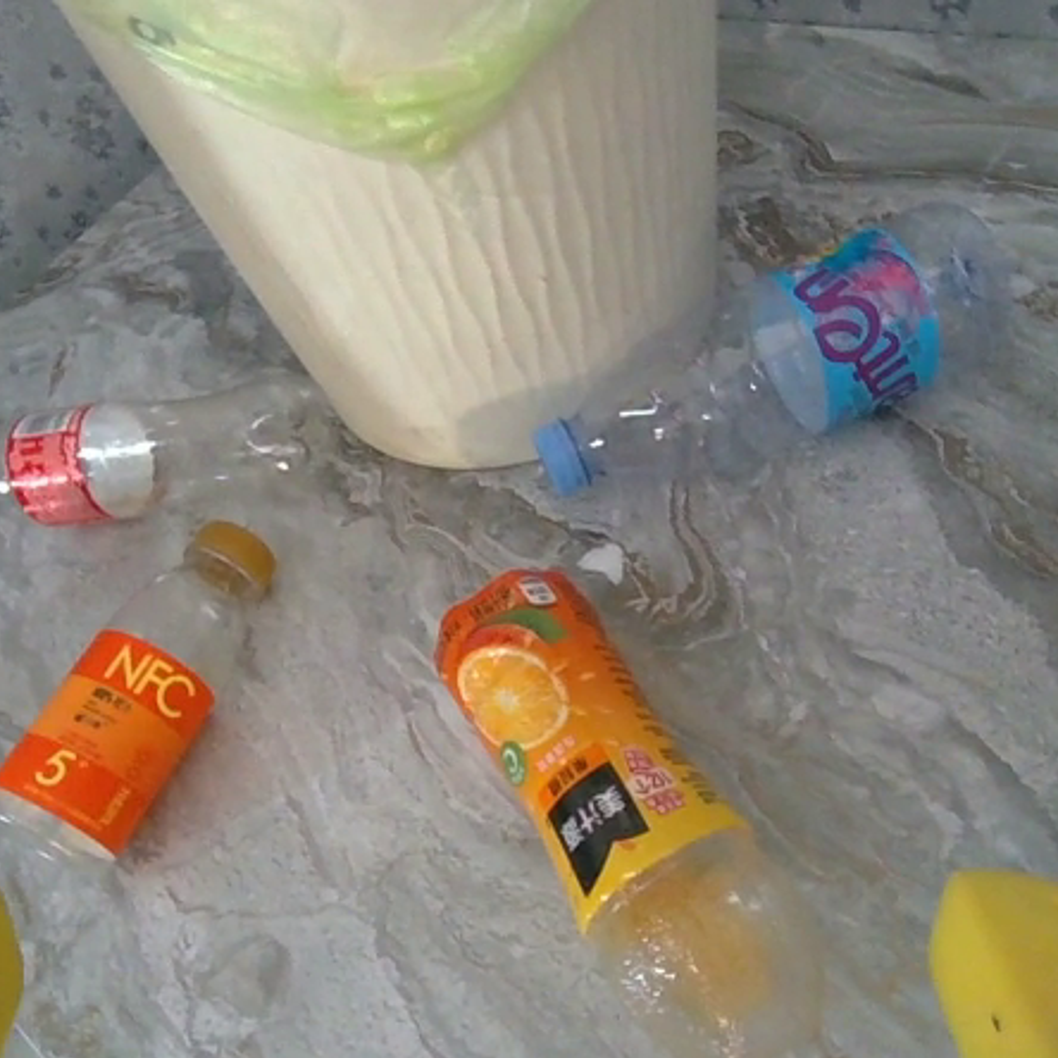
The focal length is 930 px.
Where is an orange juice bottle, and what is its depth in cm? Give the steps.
Position in the image: (692, 918)
Edge pixels: (581, 928), (738, 817)
Span in pixels = sqrt((738 - 581)**2 + (928 - 817)**2) = 192 px
Real span ~ 5.8 cm
Distance = focal length * real span / span in pixels = 930 * 5.8 / 192 = 28.1 cm
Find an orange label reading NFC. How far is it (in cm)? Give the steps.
Position in the image: (98, 751)
Edge pixels: (56, 817), (164, 651)
Span in pixels = sqrt((164 - 56)**2 + (817 - 651)**2) = 198 px
Real span ~ 7.5 cm
Distance = focal length * real span / span in pixels = 930 * 7.5 / 198 = 35.2 cm
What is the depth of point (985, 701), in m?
0.328
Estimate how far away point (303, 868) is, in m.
0.367
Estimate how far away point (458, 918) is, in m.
0.339
